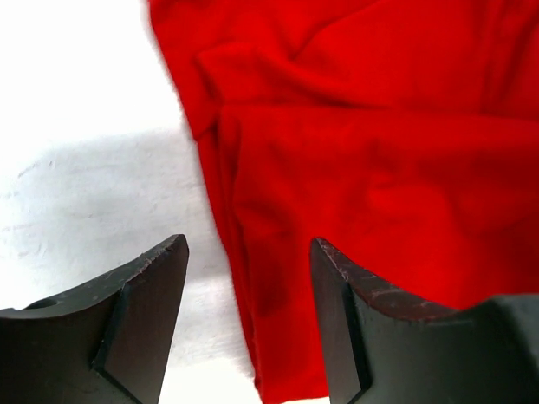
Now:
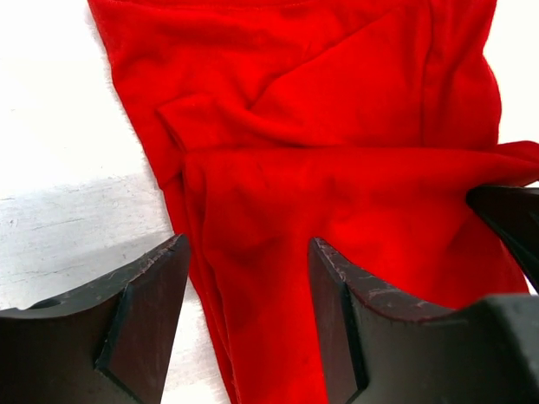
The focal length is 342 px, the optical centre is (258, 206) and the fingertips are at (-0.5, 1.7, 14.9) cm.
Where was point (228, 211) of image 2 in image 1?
[260, 167]
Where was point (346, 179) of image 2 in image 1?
[388, 142]
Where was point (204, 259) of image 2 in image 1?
[234, 216]
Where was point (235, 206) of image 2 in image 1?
[267, 162]
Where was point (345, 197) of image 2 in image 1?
[388, 163]
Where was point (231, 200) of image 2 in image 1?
[265, 158]
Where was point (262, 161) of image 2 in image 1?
[300, 119]
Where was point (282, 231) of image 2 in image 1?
[316, 196]
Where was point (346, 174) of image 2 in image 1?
[389, 137]
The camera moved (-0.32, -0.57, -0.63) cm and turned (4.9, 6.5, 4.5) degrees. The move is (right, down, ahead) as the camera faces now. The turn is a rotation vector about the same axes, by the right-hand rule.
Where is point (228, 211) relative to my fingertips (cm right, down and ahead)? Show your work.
Same point in image 1: (260, 167)
Lens distortion: small
Corrected for the turn = (260, 167) rotated by (-4.9, -6.5, -4.5) degrees = (219, 198)
Shift in y = 198 - 211 = -13 px
Pixels from centre = 198 - 206 = -8 px
Depth = (focal length * move down - pixels from centre * move ahead) / shift = (342 * (-0.57) - (-8) * (-0.63)) / (-13) = (-194.94 - 5.04) / (-13) = -199.98 / (-13) = 15.4 cm
Right of the camera = (x - centre x) * depth / focal length = (228 - 258) * 15.4 / 342 = -1.4 cm
Down from the camera = (y - centre y) * depth / focal length = (211 - 206) * 15.4 / 342 = 0.2 cm
From the fingertips = (right, down, depth) - fingertips = (-1.4, 0.2, 15.4) - (-0.5, 1.7, 14.9) = (-0.9, -1.5, 0.5) cm
Between the fingers? maybe
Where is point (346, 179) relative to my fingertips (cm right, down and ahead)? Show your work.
Same point in image 1: (388, 142)
Lens distortion: small
Corrected for the turn = (388, 142) rotated by (-4.9, -6.5, -4.5) degrees = (340, 166)
Shift in y = 166 - 179 = -13 px
Pixels from centre = 166 - 206 = -40 px
Depth = (focal length * move down - pixels from centre * move ahead) / shift = (342 * (-0.57) - (-40) * (-0.63)) / (-13) = (-194.94 - 25.2) / (-13) = -220.14 / (-13) = 16.9 cm
Right of the camera = (x - centre x) * depth / focal length = (346 - 258) * 16.9 / 342 = 4.3 cm
Down from the camera = (y - centre y) * depth / focal length = (179 - 206) * 16.9 / 342 = -1.3 cm
From the fingertips = (right, down, depth) - fingertips = (4.3, -1.3, 16.9) - (-0.5, 1.7, 14.9) = (4.8, -3.0, 2.0) cm
Between the fingers? no
